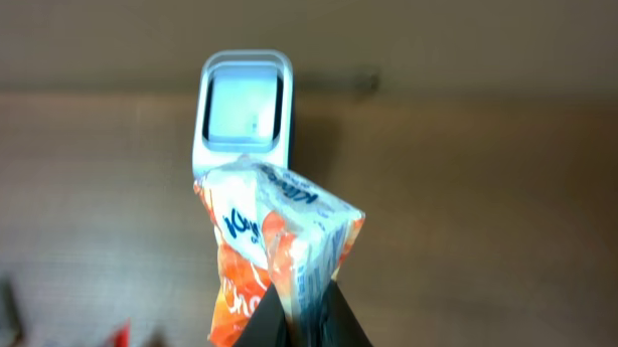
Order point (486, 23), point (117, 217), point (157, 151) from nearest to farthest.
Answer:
point (486, 23)
point (117, 217)
point (157, 151)

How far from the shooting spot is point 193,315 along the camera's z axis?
285 mm

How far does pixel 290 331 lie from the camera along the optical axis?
0.242ft

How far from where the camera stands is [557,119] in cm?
37.0

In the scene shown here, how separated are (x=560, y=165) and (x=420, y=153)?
5.59 inches

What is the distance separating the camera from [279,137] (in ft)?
0.963

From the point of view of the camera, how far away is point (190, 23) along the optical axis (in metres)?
0.338

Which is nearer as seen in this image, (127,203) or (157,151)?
(127,203)

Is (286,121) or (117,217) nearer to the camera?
(286,121)

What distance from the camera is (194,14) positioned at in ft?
1.077

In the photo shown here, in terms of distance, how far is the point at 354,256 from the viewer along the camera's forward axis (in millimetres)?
304

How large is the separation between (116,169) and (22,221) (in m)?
0.106

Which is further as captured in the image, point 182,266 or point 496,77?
point 496,77

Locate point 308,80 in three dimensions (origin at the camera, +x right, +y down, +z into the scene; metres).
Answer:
(-0.001, -0.111, 0.391)

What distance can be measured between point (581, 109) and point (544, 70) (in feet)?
0.261

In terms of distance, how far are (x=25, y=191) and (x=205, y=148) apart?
0.785 feet

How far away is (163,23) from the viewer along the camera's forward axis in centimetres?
34.1

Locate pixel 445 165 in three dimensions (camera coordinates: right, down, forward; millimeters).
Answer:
(144, -9, 348)

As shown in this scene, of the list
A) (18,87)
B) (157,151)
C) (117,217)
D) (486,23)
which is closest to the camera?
(486,23)

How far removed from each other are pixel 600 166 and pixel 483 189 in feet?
0.411

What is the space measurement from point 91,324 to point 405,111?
15.20 inches

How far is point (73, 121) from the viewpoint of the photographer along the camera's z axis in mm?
410

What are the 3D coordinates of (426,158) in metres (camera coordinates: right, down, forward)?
(0.126, -0.016, 0.353)
